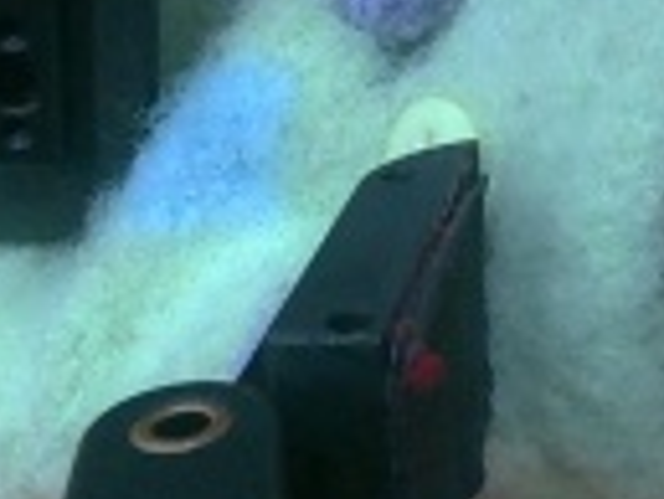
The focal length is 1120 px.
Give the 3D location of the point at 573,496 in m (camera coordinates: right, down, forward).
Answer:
(0.025, 0.026, 0.115)

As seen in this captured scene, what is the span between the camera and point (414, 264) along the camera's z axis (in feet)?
0.261

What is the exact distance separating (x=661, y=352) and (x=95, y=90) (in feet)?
0.222

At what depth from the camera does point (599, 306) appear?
0.097m

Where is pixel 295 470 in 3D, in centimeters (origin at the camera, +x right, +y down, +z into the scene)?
(-0.2, 1.4, 7.5)

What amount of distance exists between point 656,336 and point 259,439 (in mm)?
49

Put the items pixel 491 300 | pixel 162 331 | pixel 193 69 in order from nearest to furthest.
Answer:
1. pixel 491 300
2. pixel 162 331
3. pixel 193 69

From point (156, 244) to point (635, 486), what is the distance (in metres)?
0.060

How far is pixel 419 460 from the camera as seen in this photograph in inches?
2.99

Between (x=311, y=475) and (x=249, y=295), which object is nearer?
(x=311, y=475)

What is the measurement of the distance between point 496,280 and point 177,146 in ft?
0.168

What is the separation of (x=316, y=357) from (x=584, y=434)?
0.037m

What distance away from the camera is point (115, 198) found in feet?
0.447

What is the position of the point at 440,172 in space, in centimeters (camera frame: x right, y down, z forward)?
(0.9, -0.6, 9.4)

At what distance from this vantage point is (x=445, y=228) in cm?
8.6

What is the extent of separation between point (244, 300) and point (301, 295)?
0.032m

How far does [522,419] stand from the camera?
9.8cm

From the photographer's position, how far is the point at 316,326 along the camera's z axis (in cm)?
7.4

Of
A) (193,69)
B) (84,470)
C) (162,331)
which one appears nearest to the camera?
(84,470)

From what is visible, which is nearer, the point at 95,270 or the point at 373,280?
the point at 373,280

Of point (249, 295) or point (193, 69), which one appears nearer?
point (249, 295)

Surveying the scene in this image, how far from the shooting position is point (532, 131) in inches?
4.03

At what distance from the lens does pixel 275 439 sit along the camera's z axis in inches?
2.78
